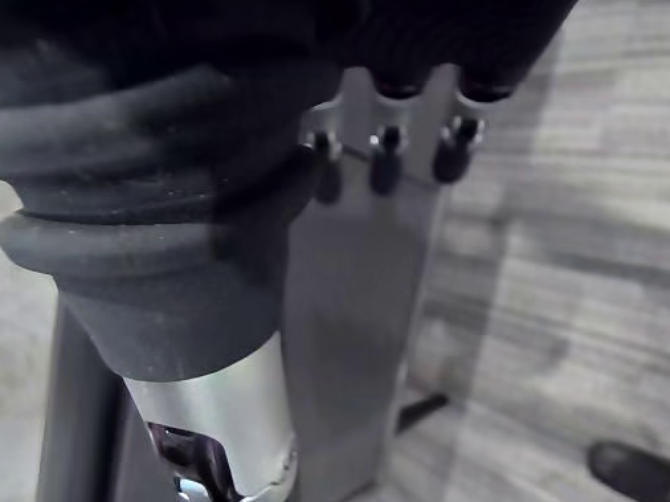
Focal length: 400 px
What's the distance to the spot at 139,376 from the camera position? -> about 0.071 meters
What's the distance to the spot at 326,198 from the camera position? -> about 0.193 meters
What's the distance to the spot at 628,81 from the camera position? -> about 0.497 meters
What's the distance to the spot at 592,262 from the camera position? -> about 0.524 meters
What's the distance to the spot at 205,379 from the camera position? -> about 0.072 meters
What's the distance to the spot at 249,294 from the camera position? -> about 0.068 meters
